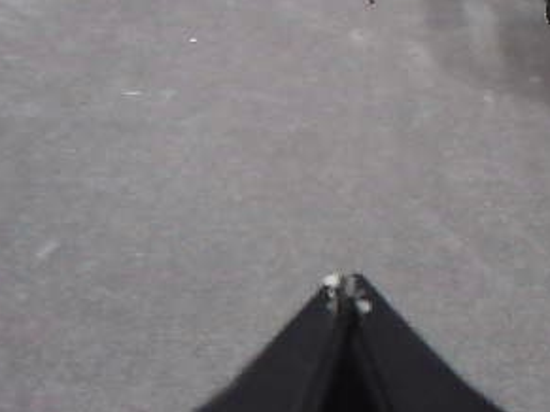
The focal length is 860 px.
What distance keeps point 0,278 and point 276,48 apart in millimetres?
197

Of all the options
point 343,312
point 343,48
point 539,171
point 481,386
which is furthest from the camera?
point 343,48

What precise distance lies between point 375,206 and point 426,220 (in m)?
0.021

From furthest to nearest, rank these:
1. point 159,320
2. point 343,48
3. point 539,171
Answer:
point 343,48, point 539,171, point 159,320

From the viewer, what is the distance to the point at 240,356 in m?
0.282

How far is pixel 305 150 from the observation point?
14.66 inches

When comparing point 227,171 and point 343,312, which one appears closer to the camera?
point 343,312

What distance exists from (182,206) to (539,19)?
250 mm

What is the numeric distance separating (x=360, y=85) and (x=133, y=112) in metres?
0.109

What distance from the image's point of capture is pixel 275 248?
32.2cm

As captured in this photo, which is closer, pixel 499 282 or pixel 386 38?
pixel 499 282

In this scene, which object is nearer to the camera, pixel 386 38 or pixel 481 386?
pixel 481 386

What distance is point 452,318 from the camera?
29.1 cm

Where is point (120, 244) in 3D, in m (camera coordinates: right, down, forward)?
(-0.057, 0.014, 0.326)

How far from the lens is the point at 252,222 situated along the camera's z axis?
1.097 feet

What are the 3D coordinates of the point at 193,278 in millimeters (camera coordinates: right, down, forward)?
(-28, 25, 310)

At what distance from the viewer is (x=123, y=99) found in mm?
409

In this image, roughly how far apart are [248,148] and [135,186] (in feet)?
0.170

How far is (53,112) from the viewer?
40.2 centimetres

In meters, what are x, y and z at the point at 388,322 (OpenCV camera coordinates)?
(0.015, 0.016, 0.116)

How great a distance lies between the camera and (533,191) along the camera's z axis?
0.345 m

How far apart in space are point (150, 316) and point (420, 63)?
0.211 meters

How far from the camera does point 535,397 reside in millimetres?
265
